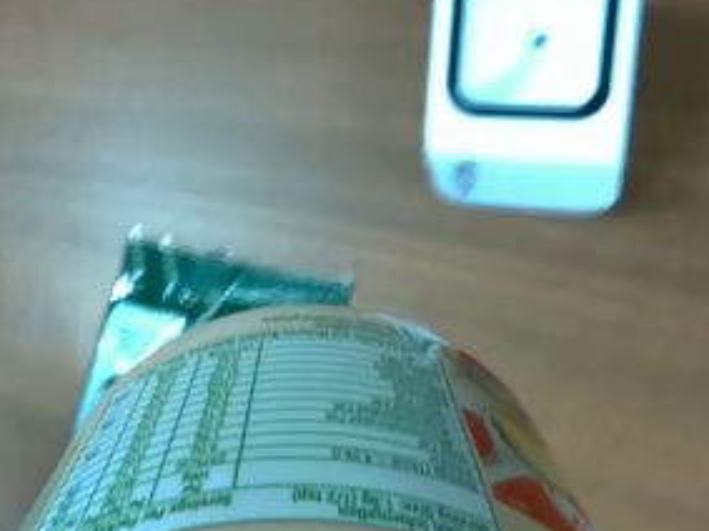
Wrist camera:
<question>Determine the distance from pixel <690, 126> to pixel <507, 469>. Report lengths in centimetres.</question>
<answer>37.8</answer>
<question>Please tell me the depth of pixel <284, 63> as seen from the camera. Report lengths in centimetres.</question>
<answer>48.8</answer>
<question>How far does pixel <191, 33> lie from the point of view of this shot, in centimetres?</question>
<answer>51.2</answer>
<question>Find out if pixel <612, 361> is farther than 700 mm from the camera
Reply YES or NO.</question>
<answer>NO</answer>
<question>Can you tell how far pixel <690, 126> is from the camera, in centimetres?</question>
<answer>41.5</answer>
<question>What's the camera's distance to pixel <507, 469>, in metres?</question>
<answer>0.080</answer>
